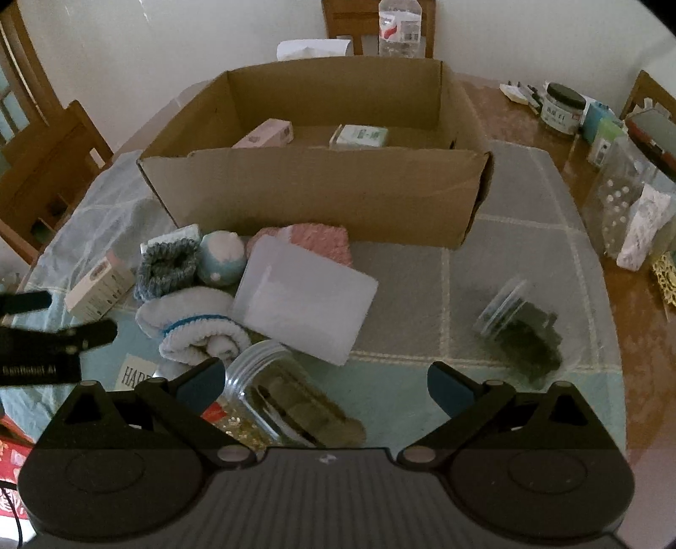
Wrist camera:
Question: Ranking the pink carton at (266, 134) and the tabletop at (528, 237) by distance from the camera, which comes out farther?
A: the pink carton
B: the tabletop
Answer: A

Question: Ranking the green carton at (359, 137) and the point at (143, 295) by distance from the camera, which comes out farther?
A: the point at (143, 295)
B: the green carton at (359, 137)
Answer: B

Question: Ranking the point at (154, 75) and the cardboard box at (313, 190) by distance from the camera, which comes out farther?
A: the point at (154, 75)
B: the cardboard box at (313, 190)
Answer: A

